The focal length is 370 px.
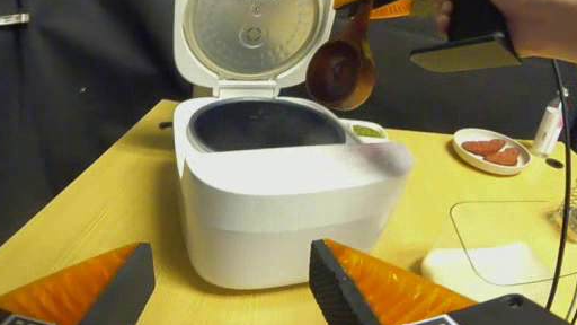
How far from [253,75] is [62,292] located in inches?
19.14

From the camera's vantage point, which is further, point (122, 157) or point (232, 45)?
point (122, 157)

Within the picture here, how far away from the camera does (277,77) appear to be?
0.555 m

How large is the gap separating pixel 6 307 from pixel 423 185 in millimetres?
684

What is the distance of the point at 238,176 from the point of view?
302mm

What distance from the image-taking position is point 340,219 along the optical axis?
0.346 metres

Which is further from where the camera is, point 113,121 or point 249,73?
point 113,121

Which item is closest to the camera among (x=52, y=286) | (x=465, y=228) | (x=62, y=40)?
(x=52, y=286)

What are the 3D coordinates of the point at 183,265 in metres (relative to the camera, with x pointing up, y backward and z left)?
(-0.152, -0.424, 0.124)

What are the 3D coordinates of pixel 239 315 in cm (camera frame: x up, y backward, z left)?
(-19.8, -37.0, 4.6)

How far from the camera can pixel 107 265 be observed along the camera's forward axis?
0.416 feet

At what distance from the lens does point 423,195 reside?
2.106 feet

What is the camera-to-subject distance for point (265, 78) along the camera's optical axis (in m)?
0.549

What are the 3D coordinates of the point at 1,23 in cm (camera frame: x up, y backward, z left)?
(34.6, -60.0, 68.7)

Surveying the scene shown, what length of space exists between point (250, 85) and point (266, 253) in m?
0.310

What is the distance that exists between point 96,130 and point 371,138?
736mm

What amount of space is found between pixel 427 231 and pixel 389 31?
56.4 cm

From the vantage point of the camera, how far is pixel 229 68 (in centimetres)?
51.9

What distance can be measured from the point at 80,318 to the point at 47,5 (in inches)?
37.21

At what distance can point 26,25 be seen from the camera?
68.0 centimetres

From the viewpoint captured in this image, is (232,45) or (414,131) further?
(414,131)

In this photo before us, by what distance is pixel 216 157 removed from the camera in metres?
0.316

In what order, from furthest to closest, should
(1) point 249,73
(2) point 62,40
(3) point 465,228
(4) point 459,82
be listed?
1. (4) point 459,82
2. (2) point 62,40
3. (1) point 249,73
4. (3) point 465,228
